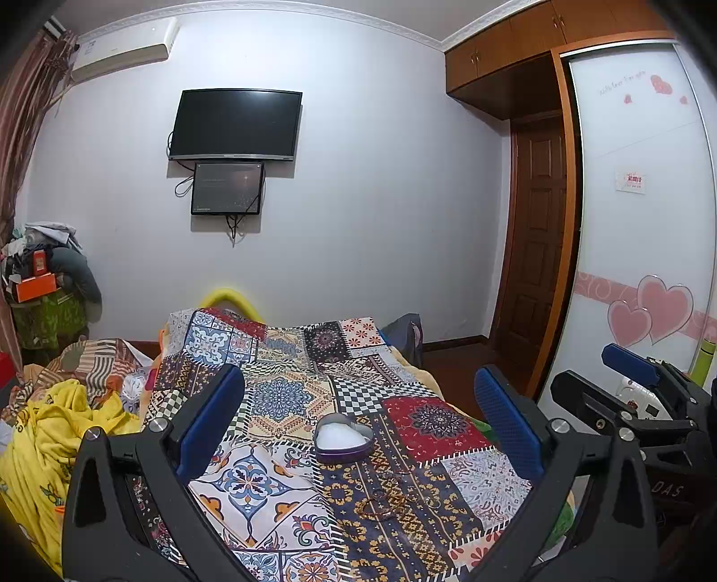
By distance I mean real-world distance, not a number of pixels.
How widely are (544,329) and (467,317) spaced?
689 mm

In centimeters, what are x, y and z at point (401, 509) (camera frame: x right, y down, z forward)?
(5.5, 29.3, 27.6)

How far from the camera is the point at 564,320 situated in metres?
1.023

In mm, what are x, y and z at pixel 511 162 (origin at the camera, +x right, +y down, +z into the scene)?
(1277, -1061, 1894)

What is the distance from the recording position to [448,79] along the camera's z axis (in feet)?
5.186

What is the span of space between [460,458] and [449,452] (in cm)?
2.3

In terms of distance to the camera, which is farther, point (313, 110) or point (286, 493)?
point (313, 110)

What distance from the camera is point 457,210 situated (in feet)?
6.270

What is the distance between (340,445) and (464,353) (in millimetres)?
1975

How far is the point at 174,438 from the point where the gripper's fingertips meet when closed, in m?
0.090

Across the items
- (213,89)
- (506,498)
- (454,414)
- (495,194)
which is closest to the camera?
(506,498)

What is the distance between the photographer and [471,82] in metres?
1.379

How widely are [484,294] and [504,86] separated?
66.87 inches

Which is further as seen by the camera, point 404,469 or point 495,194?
point 495,194

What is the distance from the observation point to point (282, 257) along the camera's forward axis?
1.552 meters

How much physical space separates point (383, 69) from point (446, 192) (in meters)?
1.016

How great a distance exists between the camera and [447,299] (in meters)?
2.065

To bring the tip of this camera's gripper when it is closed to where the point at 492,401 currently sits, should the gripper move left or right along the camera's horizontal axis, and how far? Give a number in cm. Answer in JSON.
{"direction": "right", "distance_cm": 5.1}

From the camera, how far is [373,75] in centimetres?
144.2

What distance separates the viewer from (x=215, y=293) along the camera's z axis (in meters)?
1.433

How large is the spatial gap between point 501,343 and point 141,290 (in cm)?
267.8

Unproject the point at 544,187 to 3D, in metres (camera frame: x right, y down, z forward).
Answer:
(1.390, -0.760, 1.627)

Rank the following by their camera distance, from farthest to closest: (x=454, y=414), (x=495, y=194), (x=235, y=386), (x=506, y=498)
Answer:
1. (x=495, y=194)
2. (x=454, y=414)
3. (x=506, y=498)
4. (x=235, y=386)

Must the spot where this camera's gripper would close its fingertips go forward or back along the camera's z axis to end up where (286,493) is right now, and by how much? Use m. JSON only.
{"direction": "forward", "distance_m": 0.142}

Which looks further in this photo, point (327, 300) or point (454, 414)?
point (327, 300)

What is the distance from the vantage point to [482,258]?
210.8 cm

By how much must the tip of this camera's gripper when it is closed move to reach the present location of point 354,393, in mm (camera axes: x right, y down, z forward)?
(-10, 191, 431)
